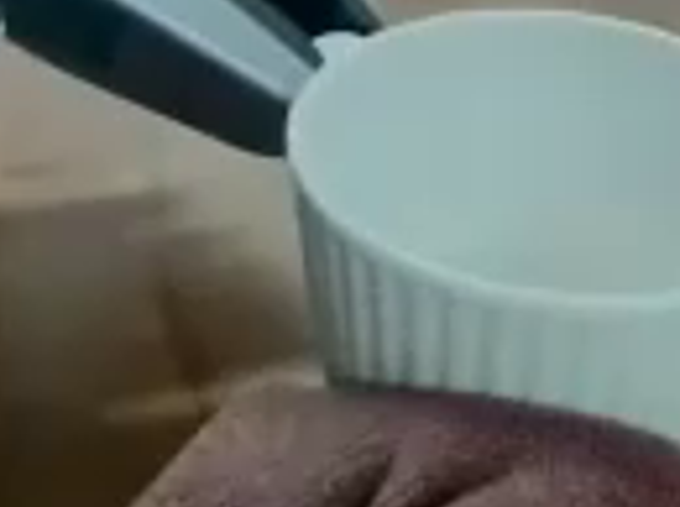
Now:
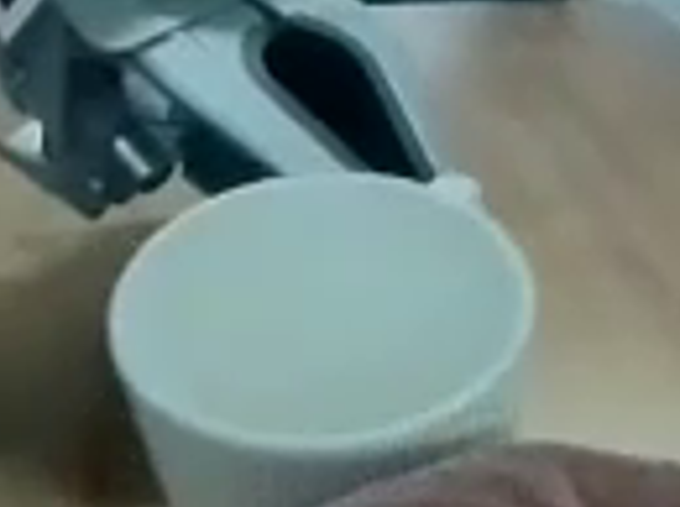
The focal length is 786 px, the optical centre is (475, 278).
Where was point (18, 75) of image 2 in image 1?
moved
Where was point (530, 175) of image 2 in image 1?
hidden
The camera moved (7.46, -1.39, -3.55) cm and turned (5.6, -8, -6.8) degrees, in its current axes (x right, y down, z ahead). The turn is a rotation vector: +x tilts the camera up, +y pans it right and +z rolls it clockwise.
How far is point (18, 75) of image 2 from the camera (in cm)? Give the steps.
Same point in image 1: it moved, so can't triangulate
Estimated depth ≈ 22.7 cm
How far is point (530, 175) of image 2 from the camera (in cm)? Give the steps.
Same point in image 1: hidden, so can't triangulate
Estimated depth ≈ 41.2 cm
